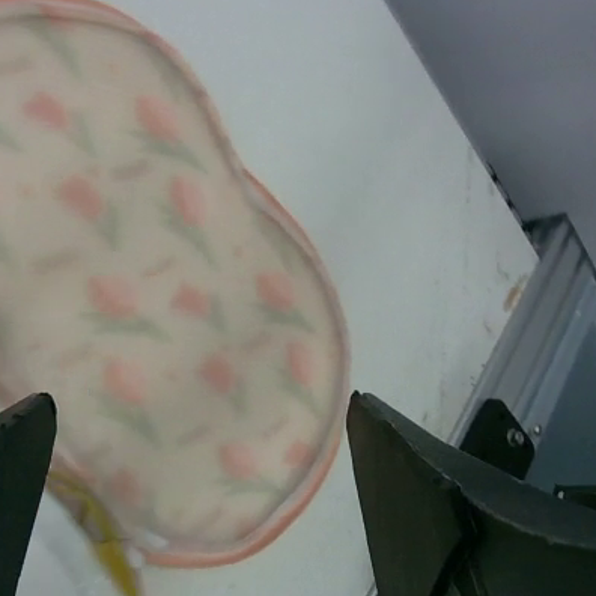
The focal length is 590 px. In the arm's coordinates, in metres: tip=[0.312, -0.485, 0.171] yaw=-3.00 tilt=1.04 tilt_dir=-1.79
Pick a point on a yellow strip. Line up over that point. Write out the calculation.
Yellow strip: at (112, 563)
Where the gripper would land: (53, 382)
Gap right in the image ≈ 0.018 m
Gap up in the image ≈ -0.076 m
Image right, in the arm's axes = (cos(yaw), sin(yaw)) = (cos(-3.00), sin(-3.00)) = (-0.990, -0.141)
Image up, in the arm's axes = (-sin(yaw), cos(yaw)) = (0.141, -0.990)
Move = gap right × image right + gap up × image up = 0.018 × (-0.990, -0.141) + (-0.076) × (0.141, -0.990) = (-0.029, 0.073) m
Target = tip + move = (0.312, -0.485) + (-0.029, 0.073) = (0.283, -0.412) m
Distance to move = √((-0.029)² + 0.073²) = 0.079 m
Already lined up (within 0.02 m)? 0.079 ≥ 0.02, so no
